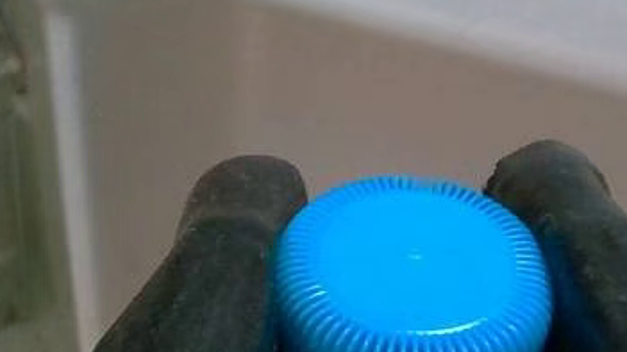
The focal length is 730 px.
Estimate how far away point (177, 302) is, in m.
0.065
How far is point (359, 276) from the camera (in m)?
0.073
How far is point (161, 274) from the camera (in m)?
0.069
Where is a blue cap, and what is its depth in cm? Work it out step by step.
Location: (409, 283)
Edge pixels: (281, 324), (549, 324)
Size in pixels = 549 - 281 = 268 px
Physical size ≈ 2.6 cm
Distance from the camera = focal length × physical size / size in pixels = 730 × 2.6 / 268 = 7.1 cm
